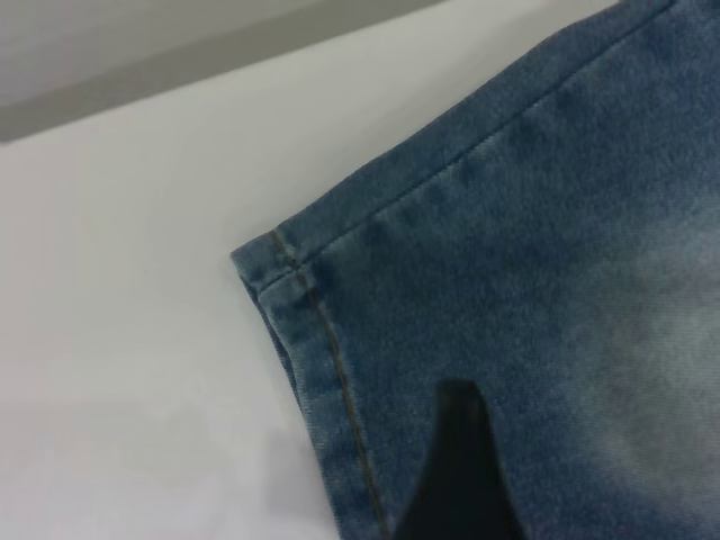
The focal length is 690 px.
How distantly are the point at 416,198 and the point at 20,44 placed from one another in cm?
18.6

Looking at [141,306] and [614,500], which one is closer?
[614,500]

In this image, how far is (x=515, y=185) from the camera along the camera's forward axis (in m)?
0.209

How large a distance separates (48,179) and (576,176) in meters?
0.189

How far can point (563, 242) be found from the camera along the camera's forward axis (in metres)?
0.205

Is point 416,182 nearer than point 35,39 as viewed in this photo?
Yes

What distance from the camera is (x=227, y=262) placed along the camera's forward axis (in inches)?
9.82

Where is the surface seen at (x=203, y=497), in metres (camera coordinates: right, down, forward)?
(-0.056, 0.075, 0.238)

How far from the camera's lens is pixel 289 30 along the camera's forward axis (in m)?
0.266

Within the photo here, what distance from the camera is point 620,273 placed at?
0.658 feet

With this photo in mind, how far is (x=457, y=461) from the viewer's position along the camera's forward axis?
96mm

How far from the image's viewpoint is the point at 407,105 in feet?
0.830

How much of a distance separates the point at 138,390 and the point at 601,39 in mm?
190

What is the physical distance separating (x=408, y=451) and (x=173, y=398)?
89mm

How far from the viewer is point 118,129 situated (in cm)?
26.0

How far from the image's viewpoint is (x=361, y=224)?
0.219 metres

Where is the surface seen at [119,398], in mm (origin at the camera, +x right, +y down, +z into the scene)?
(-87, 43, 245)

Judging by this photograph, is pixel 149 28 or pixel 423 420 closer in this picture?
pixel 423 420

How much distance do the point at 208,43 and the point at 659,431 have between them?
211 mm

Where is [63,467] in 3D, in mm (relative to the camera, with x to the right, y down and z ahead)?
(-106, 66, 243)
